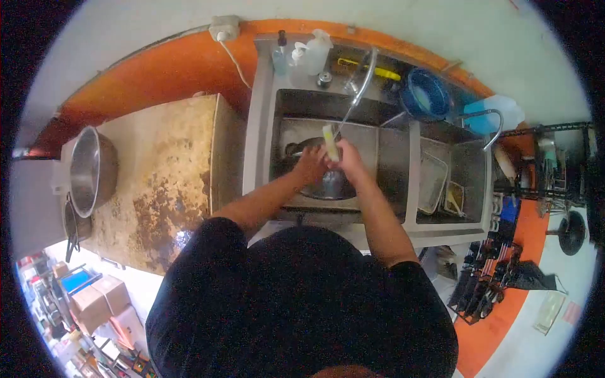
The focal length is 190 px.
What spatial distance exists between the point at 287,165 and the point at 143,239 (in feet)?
2.207

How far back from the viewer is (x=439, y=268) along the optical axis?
100.5 centimetres

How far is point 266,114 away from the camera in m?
0.557

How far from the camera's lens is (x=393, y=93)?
58.0 cm

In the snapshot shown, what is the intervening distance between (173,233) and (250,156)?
37.0cm

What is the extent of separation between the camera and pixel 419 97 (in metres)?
0.542

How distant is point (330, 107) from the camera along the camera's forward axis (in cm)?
66.8

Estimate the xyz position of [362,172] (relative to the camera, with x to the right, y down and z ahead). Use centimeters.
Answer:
(13.2, -6.3, 44.4)

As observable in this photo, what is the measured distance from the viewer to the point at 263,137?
567 millimetres

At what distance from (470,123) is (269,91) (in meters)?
0.857

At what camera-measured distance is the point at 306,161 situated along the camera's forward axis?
556 mm

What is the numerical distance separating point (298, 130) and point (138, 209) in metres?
0.725

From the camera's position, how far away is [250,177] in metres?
0.565

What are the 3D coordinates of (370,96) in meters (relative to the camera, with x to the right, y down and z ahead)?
(0.243, -0.391, 0.635)

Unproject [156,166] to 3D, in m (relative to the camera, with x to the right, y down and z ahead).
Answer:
(-0.505, -0.111, 0.505)

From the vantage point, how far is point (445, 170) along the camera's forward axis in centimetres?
79.1
